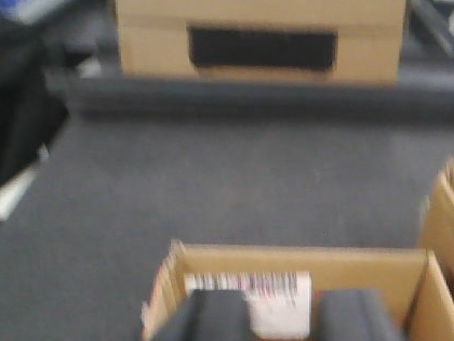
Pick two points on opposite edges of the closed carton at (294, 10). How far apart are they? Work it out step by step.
Physical span ≈ 47.3 cm
Endpoints: (114, 4), (404, 15)
Span in the image = √((404 - 114)² + (15 - 4)²) = 290 px
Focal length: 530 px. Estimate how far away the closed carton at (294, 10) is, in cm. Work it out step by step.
Depth = focal length · physical span / span in the image = 530 · 47.3 / 290 = 86.4 cm
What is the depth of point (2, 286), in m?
0.585
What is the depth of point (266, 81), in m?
0.919
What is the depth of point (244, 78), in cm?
92.5
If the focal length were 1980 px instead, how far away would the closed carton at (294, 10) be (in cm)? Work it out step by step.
Depth = focal length · physical span / span in the image = 1980 · 47.3 / 290 = 322.9 cm
